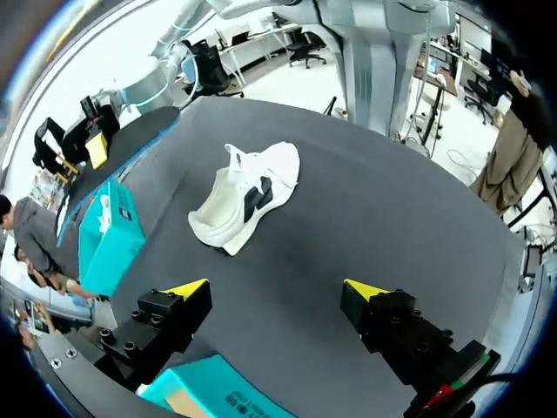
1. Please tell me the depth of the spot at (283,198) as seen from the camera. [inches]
approximately 15.1 in
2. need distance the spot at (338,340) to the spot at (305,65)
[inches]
approximately 140.3 in
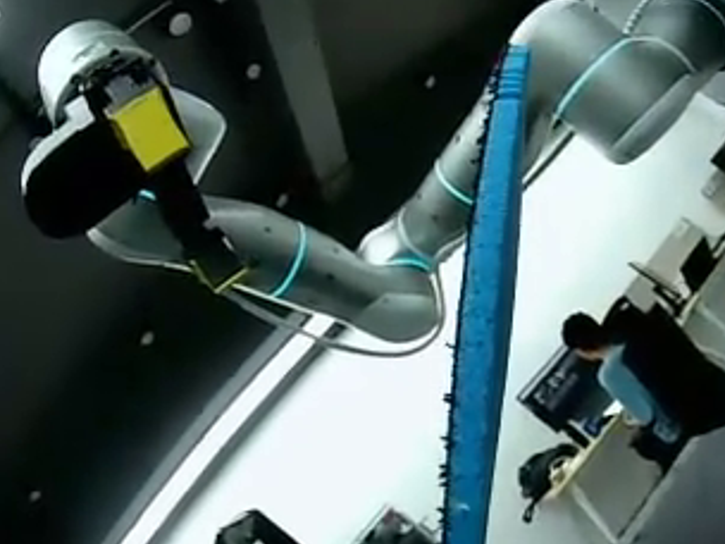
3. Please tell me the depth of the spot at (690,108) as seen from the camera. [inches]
approximately 154.6 in
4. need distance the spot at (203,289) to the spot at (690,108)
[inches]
approximately 176.9 in
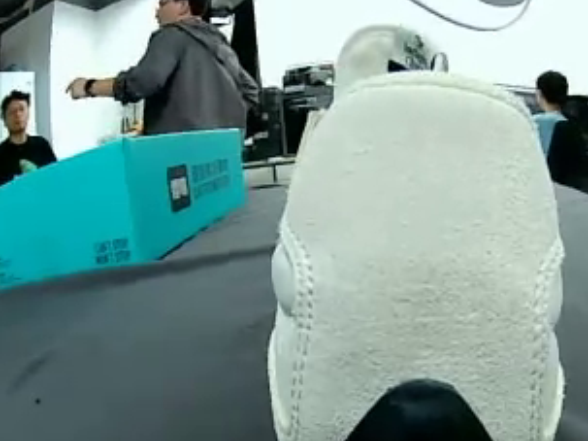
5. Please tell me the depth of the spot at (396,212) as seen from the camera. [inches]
approximately 2.9 in
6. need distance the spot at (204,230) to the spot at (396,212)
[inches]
approximately 20.5 in
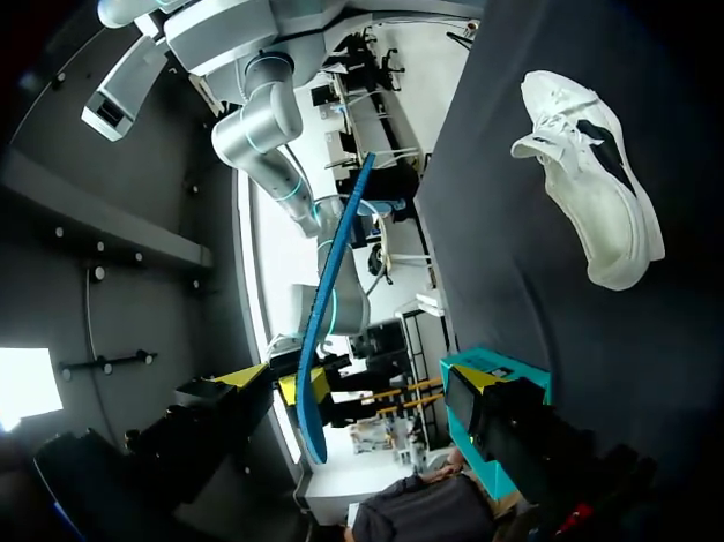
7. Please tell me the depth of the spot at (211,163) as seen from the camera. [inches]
approximately 122.5 in
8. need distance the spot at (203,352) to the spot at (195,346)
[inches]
approximately 6.7 in
